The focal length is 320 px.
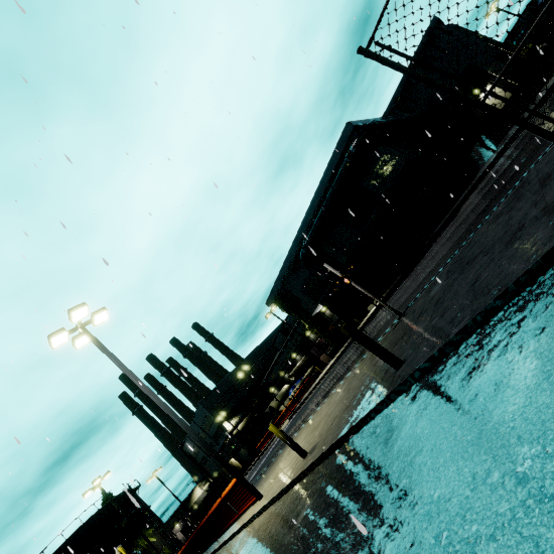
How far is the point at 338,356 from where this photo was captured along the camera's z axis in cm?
3249

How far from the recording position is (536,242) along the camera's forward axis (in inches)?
152

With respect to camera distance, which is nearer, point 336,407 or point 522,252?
point 522,252

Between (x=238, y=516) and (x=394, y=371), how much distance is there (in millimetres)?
11408

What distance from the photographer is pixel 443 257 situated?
41.9 ft

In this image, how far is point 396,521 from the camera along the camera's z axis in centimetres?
270

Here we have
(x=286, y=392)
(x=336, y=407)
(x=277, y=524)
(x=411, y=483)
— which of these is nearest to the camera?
(x=411, y=483)

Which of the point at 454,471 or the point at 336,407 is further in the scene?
the point at 336,407

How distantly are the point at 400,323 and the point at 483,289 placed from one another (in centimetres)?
490

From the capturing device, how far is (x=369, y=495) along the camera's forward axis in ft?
11.7

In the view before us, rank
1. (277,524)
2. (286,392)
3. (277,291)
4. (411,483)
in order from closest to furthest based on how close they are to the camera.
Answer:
1. (411,483)
2. (277,524)
3. (277,291)
4. (286,392)

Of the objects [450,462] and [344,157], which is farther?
[344,157]

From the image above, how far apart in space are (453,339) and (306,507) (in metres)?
3.92

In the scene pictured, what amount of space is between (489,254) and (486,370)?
3.01m

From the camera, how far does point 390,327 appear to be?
34.0ft

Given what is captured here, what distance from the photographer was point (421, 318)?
271 inches

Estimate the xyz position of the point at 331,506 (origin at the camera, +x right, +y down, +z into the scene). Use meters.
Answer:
(0.76, 3.24, 4.40)

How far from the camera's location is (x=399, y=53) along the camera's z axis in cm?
425

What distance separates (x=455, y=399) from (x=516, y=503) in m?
1.59

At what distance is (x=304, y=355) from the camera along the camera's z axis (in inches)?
2149

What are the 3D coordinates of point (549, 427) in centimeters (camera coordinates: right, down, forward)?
(163, 91, 195)

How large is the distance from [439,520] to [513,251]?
141 inches

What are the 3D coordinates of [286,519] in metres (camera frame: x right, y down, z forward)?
(0.18, 4.88, 6.23)
